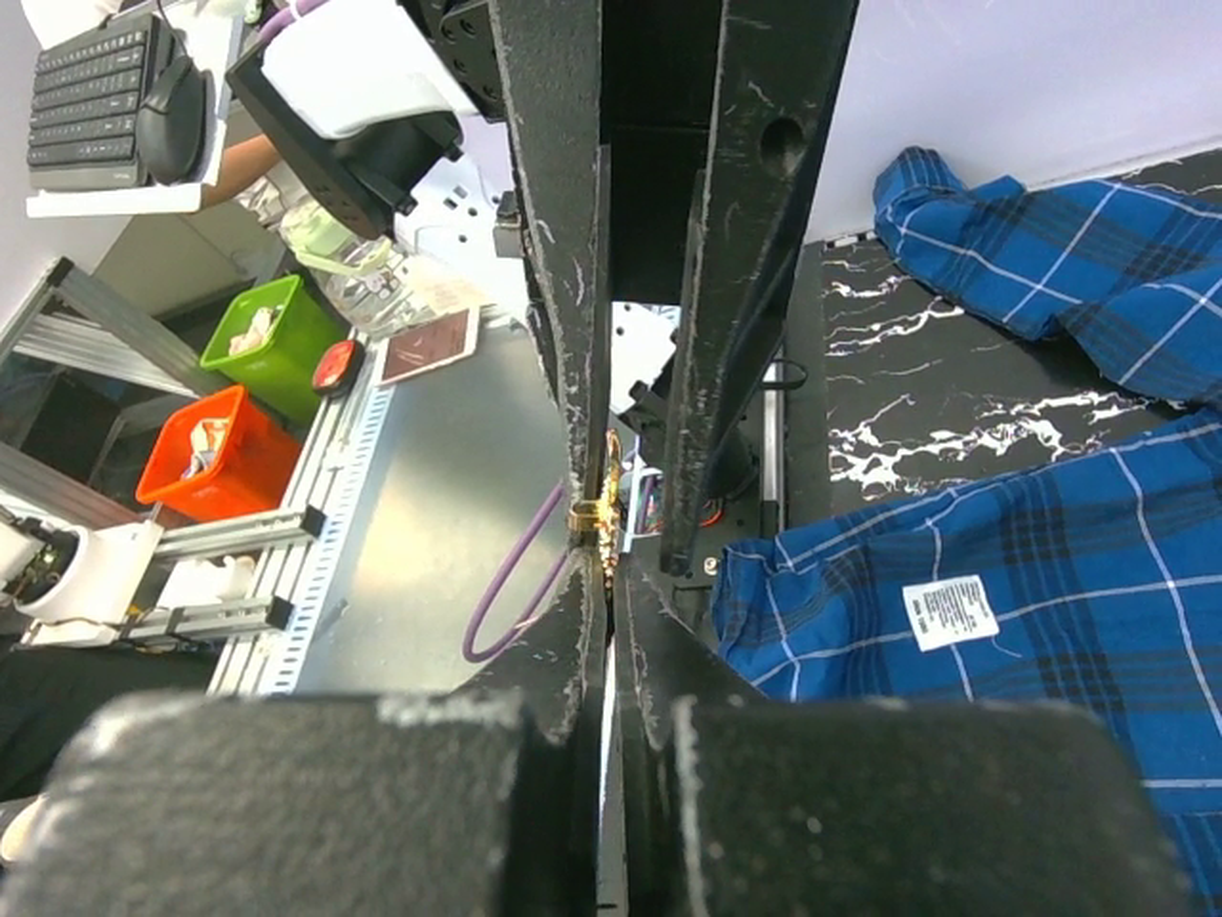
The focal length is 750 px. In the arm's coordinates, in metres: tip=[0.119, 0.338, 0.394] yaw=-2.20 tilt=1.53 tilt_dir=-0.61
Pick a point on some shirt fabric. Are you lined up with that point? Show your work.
Shirt fabric: pixel (1093, 554)
Where the gripper would land if it went straight down: (884, 866)
Gap right in the image ≈ 0.163 m
Gap up in the image ≈ 0.160 m
Image right, in the arm's axes = (cos(yaw), sin(yaw)) = (cos(-2.20), sin(-2.20)) = (-0.589, -0.808)
Image up, in the arm's axes = (-sin(yaw), cos(yaw)) = (0.808, -0.589)
Move = gap right × image right + gap up × image up = 0.163 × (-0.589, -0.808) + 0.160 × (0.808, -0.589) = (0.033, -0.226) m
New position = tip + move = (0.119, 0.338) + (0.033, -0.226) = (0.152, 0.112) m
Distance to move = √(0.033² + (-0.226)²) = 0.228 m
Lined up (within 0.02 m)? 0.228 ≥ 0.02, so no
